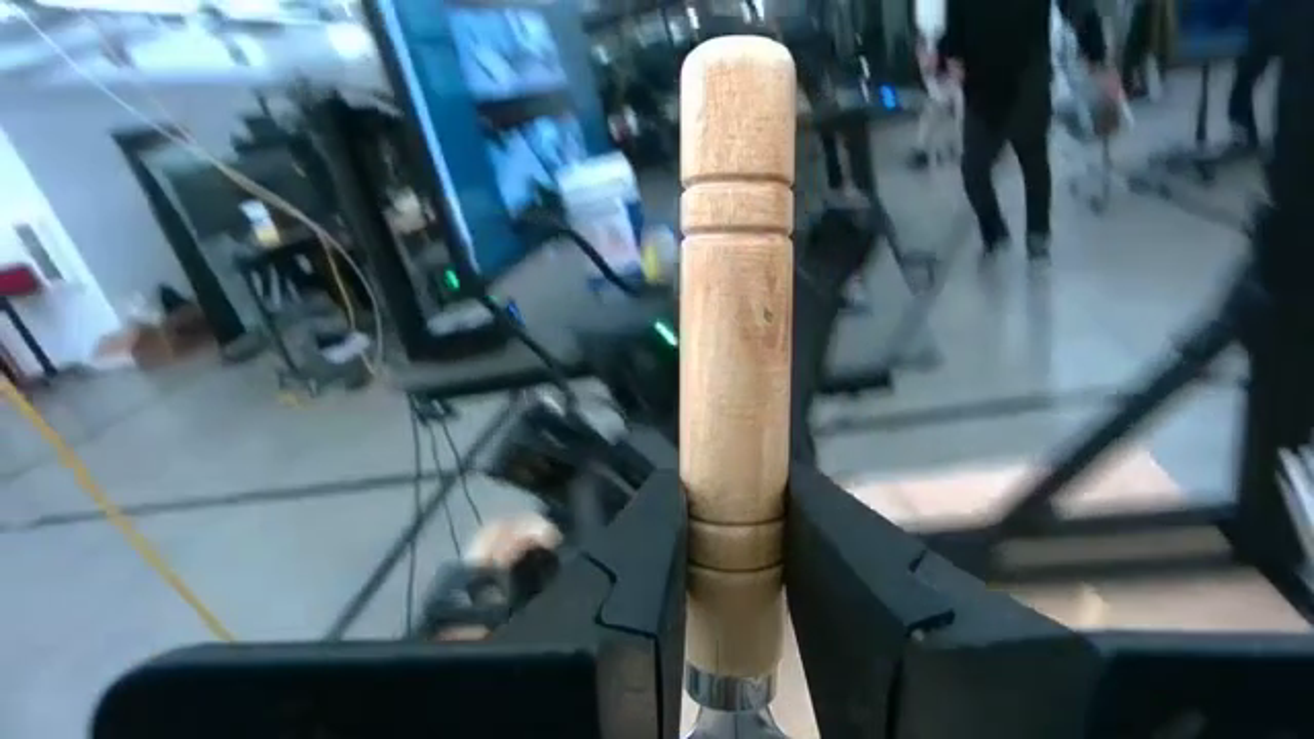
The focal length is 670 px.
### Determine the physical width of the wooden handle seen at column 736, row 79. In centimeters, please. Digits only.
1.5

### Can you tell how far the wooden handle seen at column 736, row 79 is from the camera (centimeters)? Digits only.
9.1

